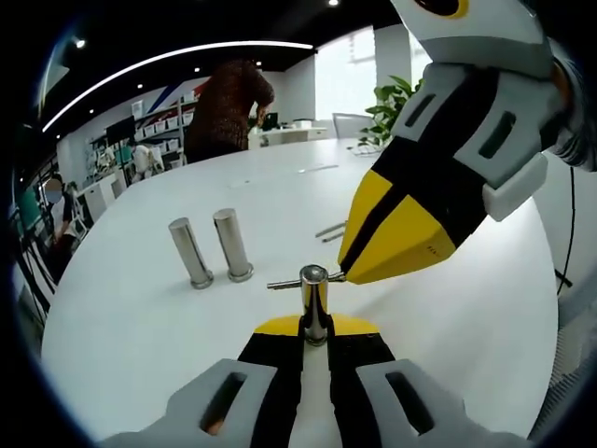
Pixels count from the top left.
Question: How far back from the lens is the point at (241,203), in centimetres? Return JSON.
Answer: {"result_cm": 32.2}

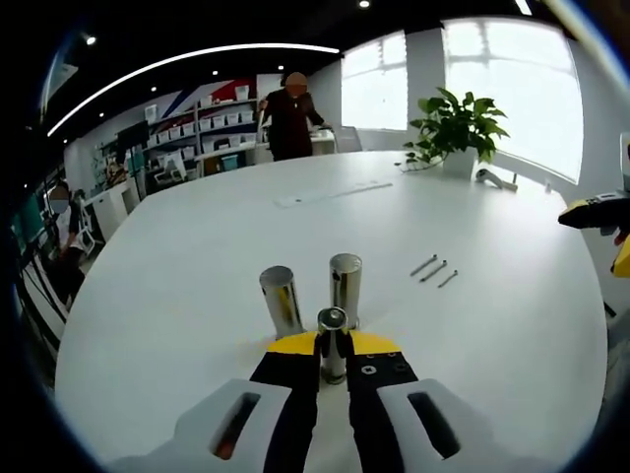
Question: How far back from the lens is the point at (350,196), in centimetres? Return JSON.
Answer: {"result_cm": 42.7}

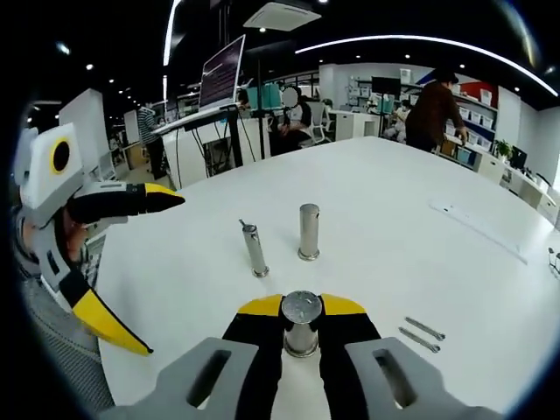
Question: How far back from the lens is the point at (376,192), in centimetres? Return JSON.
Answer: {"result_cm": 34.0}

